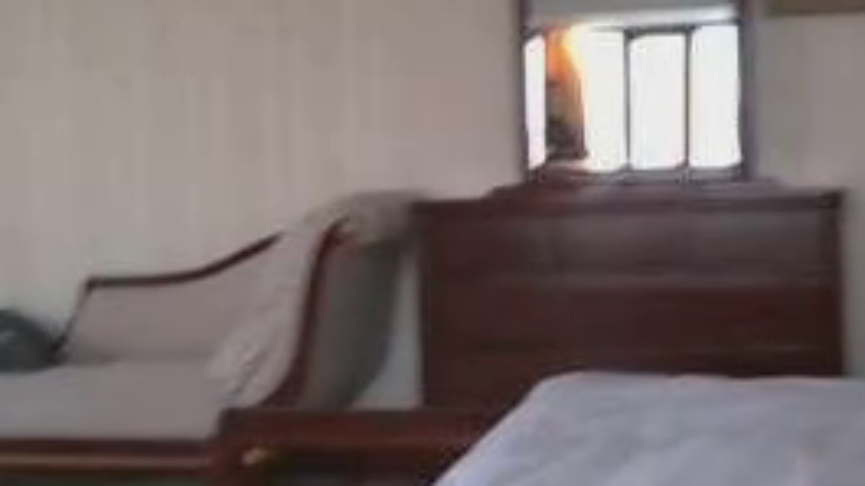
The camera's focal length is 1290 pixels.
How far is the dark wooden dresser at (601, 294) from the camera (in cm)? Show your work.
Physical size ≈ 111.5 cm
Endpoints: (423, 299), (841, 288)
Size in pixels = √((841 − 423)² + (299 − 288)²) = 418 px
Distance = focal length × physical size ÷ size in pixels = 1290 × 111.5 ÷ 418 = 344.1 cm
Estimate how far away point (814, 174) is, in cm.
380.3
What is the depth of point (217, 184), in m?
4.036
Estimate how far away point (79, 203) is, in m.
4.093
